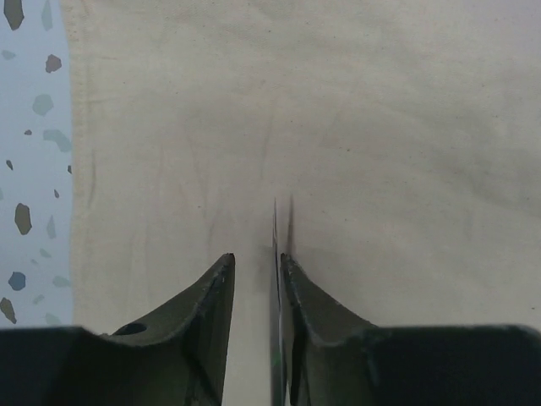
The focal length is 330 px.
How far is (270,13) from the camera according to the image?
0.145 metres

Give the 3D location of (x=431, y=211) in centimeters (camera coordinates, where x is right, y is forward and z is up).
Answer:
(7.1, 15.0, -0.2)

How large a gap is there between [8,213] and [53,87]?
3.47 inches

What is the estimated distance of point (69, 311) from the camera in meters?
0.213

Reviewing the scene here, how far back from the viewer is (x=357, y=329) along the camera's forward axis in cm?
6.8

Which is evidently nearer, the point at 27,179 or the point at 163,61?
the point at 163,61

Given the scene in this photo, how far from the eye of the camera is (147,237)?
7.28 inches

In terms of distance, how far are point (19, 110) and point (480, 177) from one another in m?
0.245

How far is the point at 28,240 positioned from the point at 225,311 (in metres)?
0.169

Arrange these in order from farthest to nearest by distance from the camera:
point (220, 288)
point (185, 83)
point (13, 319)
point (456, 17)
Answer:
point (13, 319)
point (185, 83)
point (456, 17)
point (220, 288)

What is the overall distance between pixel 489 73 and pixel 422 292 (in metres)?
0.101

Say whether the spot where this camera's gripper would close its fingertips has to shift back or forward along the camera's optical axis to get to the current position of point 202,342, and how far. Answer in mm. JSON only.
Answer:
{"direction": "back", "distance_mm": 71}

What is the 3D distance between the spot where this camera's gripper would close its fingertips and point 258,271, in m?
0.029

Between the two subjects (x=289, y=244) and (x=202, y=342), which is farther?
(x=289, y=244)

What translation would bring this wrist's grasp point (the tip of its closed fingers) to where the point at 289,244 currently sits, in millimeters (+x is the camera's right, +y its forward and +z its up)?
(15, 20, 5)

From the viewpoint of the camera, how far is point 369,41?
139 mm

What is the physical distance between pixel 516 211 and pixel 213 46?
0.512 ft

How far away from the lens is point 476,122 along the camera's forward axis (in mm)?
138

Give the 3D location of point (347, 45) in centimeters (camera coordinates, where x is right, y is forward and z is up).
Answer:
(3.1, 14.1, 6.9)

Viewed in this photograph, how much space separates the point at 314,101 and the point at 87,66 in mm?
121

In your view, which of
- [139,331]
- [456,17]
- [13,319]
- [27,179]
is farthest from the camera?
[13,319]

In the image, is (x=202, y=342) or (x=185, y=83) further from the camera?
(x=185, y=83)

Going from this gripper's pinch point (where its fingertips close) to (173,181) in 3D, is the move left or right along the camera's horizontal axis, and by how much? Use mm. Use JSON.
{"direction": "left", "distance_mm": 46}

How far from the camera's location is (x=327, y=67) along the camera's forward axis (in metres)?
0.145

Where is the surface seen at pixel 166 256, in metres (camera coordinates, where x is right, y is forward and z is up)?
(-0.061, 0.185, -0.029)

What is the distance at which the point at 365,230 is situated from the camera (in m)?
0.158

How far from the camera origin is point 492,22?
129 mm
